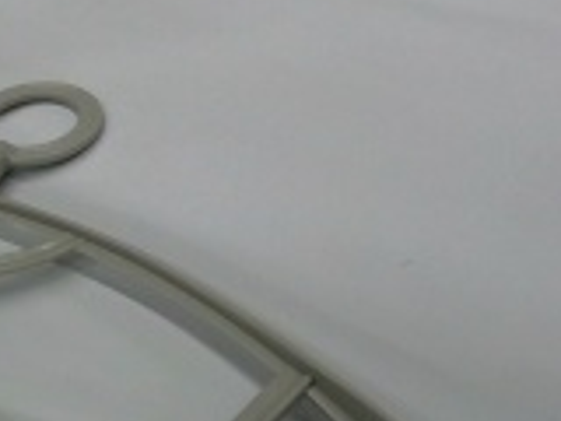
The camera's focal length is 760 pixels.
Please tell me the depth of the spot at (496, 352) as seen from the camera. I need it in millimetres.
About 256 millimetres from the camera.
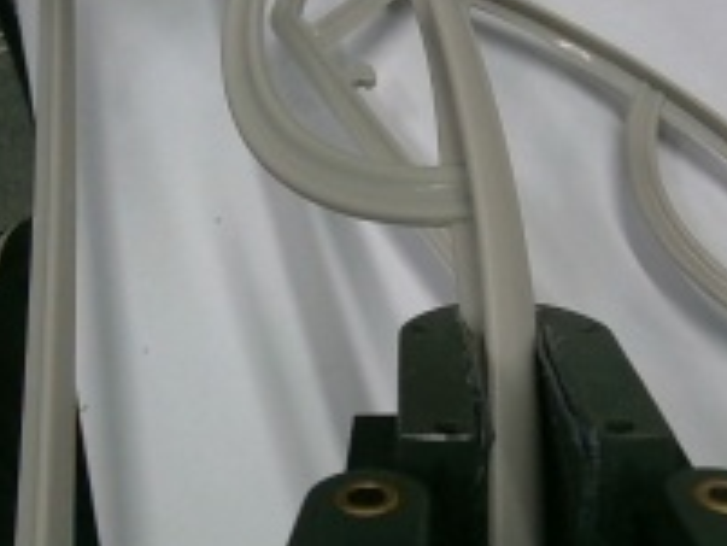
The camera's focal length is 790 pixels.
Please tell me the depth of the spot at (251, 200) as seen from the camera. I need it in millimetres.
About 262 millimetres from the camera.
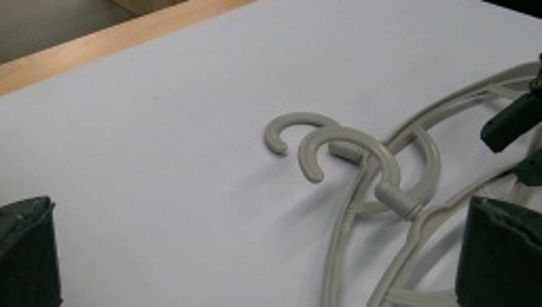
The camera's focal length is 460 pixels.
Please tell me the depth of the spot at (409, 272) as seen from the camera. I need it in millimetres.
About 287 millimetres from the camera.
